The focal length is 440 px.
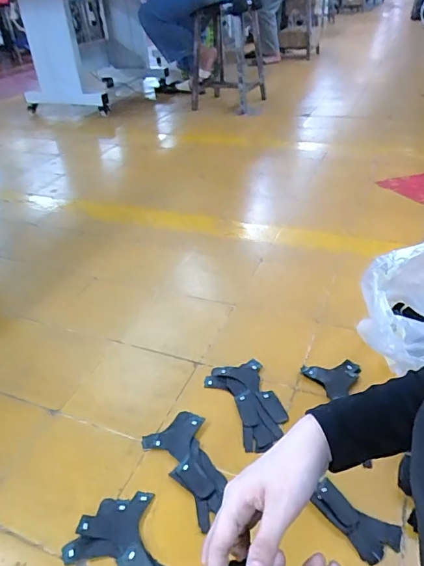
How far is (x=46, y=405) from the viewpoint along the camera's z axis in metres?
0.813

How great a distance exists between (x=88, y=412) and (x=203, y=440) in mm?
220

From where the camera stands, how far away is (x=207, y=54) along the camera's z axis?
8.380 feet

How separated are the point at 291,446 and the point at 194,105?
2256 millimetres

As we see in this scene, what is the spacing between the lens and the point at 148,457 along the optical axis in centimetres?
70.6

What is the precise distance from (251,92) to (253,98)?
4.7 cm

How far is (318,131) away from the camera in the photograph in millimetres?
1982

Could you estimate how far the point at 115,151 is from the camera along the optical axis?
6.277 feet

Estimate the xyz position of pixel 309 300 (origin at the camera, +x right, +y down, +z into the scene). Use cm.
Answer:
(21.9, 4.0, 98.3)

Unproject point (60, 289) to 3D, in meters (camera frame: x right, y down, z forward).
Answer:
(-0.373, 0.015, 1.075)

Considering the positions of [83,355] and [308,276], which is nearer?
[83,355]

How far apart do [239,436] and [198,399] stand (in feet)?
0.352

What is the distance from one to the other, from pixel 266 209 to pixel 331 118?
90.9cm

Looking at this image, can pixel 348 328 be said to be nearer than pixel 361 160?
Yes

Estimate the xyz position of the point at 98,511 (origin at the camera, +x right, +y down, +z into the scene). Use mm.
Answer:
(-166, 334, 637)

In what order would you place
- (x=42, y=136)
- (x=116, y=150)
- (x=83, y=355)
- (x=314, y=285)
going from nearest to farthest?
1. (x=83, y=355)
2. (x=314, y=285)
3. (x=116, y=150)
4. (x=42, y=136)

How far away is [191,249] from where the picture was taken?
1222mm

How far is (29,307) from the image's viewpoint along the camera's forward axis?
103.4 centimetres

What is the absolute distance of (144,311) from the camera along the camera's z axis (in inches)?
39.78

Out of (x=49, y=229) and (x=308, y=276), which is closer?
(x=308, y=276)

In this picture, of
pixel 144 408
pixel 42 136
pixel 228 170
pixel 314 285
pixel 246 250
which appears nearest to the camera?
pixel 144 408

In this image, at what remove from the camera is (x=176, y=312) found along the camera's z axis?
100.4 cm

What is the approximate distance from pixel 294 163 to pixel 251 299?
0.879 m
